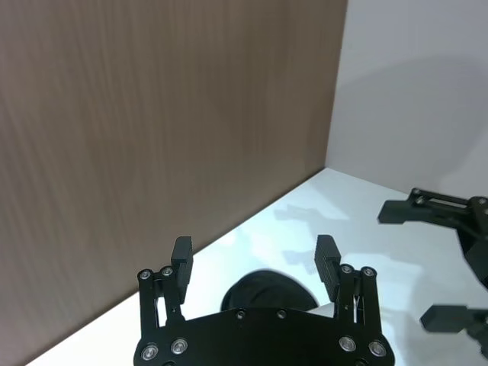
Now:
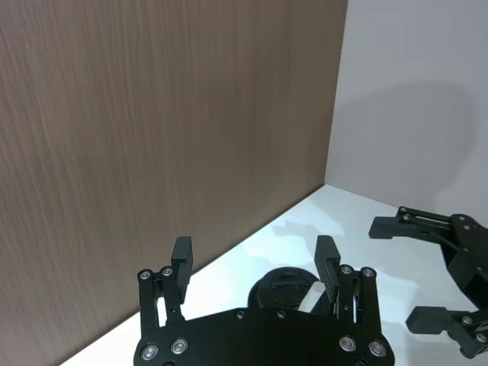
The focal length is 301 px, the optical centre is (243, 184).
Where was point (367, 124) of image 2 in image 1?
[371, 103]
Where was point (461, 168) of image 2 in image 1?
[471, 148]
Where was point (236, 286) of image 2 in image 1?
[233, 272]
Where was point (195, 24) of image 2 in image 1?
out of view
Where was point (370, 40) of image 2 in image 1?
[375, 11]
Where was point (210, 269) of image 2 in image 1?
[205, 255]
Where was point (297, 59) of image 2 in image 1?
[297, 32]
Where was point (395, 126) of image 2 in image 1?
[400, 105]
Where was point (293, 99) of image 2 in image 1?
[292, 75]
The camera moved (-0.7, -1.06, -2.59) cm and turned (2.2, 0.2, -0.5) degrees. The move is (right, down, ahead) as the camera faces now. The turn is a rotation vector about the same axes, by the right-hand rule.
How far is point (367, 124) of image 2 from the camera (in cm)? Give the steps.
Match in image 1: (371, 103)
Lens distortion: small
Corrected for the turn = (371, 103) rotated by (-2.2, -0.2, 0.5) degrees = (369, 116)
Shift in y = 116 - 124 = -8 px, too small to triangulate
Estimated depth ≈ 62.6 cm
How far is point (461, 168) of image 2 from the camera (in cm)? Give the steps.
Match in image 1: (471, 148)
Lens distortion: small
Corrected for the turn = (471, 148) rotated by (-2.2, -0.2, 0.5) degrees = (469, 162)
Shift in x = 469 - 461 = 8 px, too small to triangulate
Estimated depth ≈ 54.5 cm
